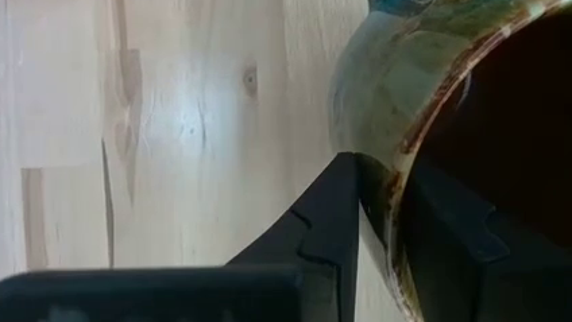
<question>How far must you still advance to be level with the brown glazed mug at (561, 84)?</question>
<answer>3.9 cm</answer>
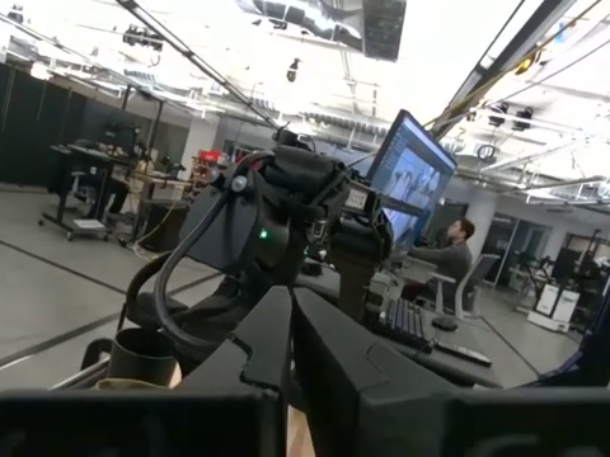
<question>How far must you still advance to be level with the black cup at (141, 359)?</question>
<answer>26.0 cm</answer>
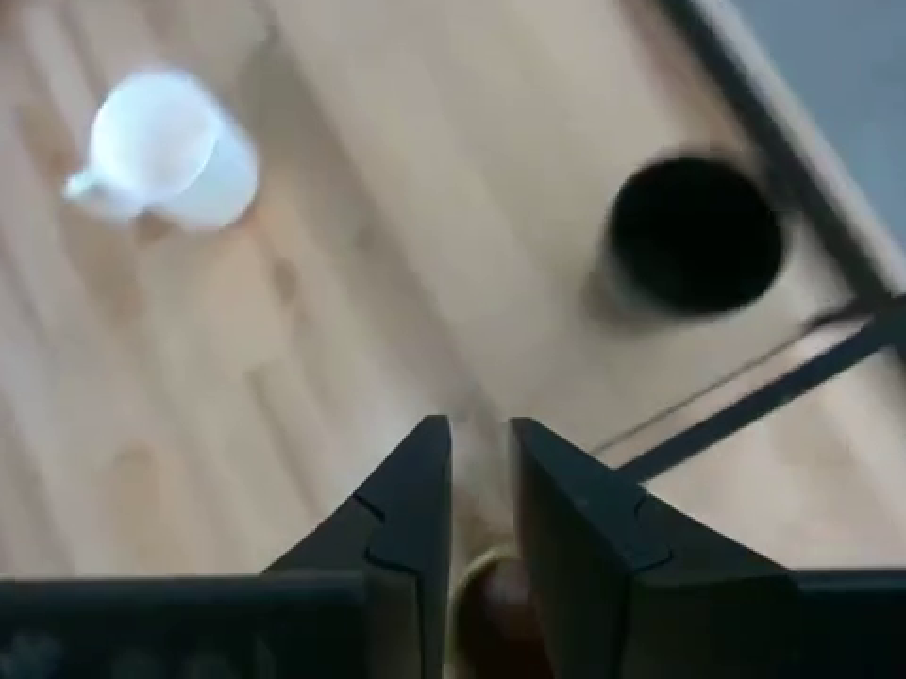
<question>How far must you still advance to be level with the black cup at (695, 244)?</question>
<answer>19.8 cm</answer>
